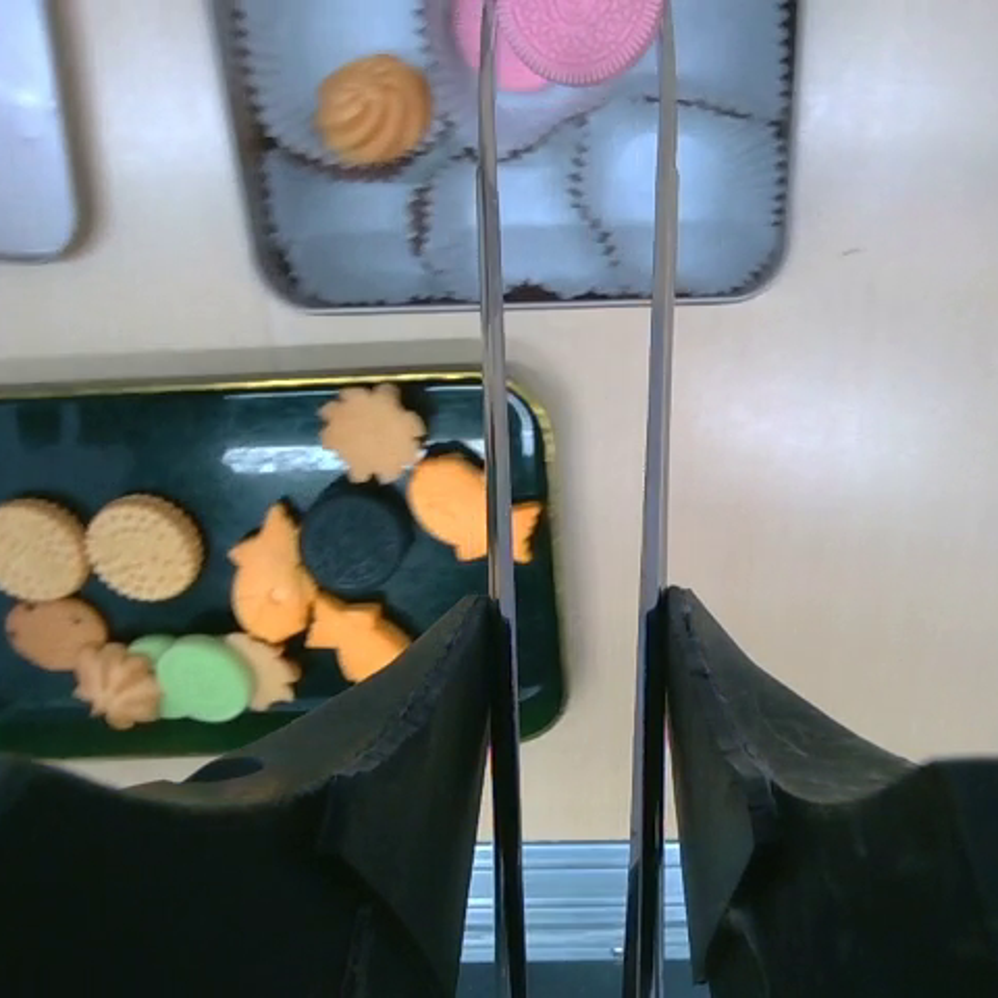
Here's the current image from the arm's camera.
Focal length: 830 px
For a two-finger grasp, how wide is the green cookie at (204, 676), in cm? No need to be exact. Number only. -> 5
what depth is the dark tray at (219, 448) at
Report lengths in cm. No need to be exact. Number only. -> 35
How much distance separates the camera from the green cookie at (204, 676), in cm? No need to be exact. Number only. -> 37
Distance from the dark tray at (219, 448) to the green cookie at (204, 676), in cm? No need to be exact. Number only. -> 11
